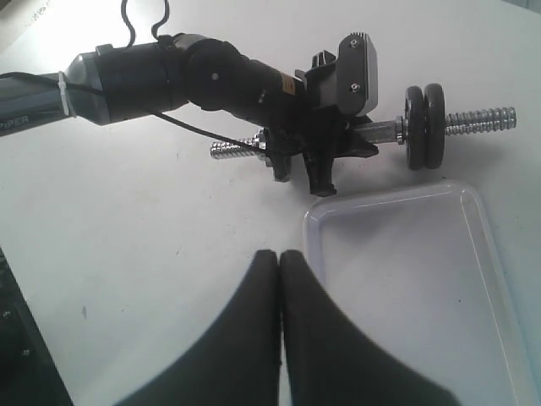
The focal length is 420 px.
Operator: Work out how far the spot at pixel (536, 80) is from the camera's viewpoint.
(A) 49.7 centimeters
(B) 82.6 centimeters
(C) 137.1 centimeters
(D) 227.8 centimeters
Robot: (A)
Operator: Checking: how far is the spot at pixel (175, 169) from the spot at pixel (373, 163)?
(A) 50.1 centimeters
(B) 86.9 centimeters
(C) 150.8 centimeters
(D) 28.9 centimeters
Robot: (D)
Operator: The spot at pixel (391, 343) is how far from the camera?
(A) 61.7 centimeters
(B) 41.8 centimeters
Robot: (B)
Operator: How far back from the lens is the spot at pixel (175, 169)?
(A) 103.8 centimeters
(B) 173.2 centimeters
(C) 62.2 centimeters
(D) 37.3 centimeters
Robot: (C)
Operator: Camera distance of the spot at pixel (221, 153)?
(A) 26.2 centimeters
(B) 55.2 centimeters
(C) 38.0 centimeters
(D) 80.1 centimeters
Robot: (B)
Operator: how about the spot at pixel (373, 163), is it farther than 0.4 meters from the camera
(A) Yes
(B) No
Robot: (A)
